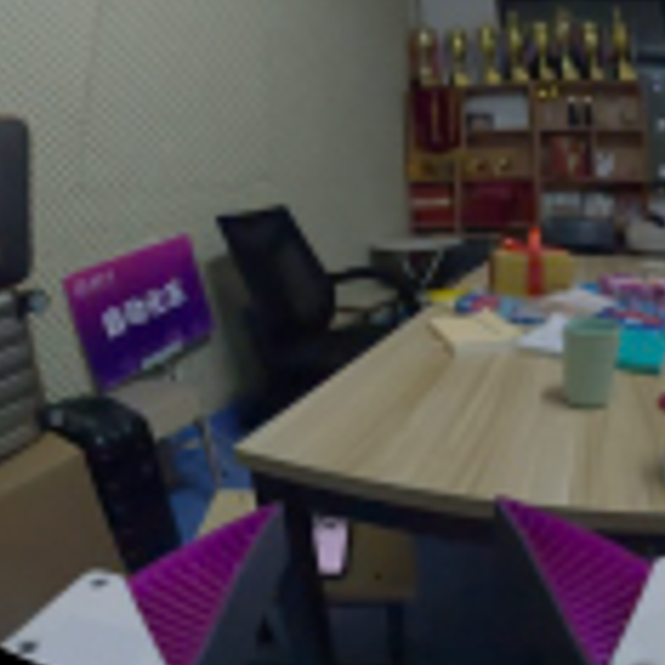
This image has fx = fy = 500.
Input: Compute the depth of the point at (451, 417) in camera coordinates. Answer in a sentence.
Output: Its depth is about 64 centimeters.
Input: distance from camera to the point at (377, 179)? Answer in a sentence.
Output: The depth is 325 centimeters.
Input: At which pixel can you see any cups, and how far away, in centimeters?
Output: (593, 355), 60 centimeters
